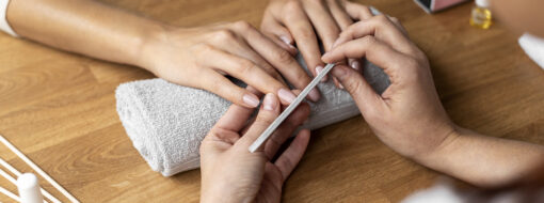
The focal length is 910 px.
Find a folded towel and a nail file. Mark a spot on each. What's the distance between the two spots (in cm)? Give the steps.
Folded towel: pixel (196, 114), depth: about 95.6 cm
Nail file: pixel (289, 109), depth: about 94.0 cm
Gap across the image: about 9.7 cm
Depth gap = 95.6 - 94.0 = 1.6 cm
Distance = sqrt(gap across the image^2 + depth gap^2) = sqrt(9.7^2 + 1.6^2) = 9.8 cm
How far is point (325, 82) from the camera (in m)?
0.99
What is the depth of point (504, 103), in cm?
104.2
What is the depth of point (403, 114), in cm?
94.3
